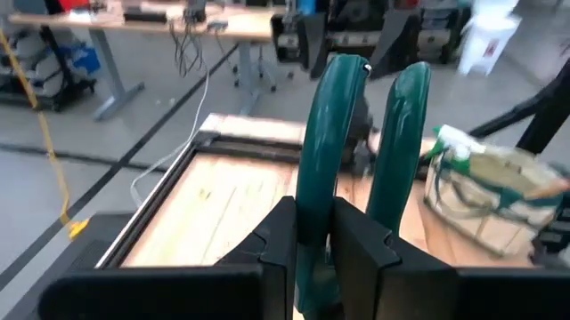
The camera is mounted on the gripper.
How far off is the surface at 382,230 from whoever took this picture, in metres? Approximately 0.075 m.
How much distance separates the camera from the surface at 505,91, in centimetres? Approximately 301.2 cm.
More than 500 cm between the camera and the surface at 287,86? No.
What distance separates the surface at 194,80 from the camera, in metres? Approximately 2.985 m.
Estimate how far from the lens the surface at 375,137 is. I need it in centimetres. Approximately 76.8 cm.
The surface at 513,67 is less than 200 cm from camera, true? No.
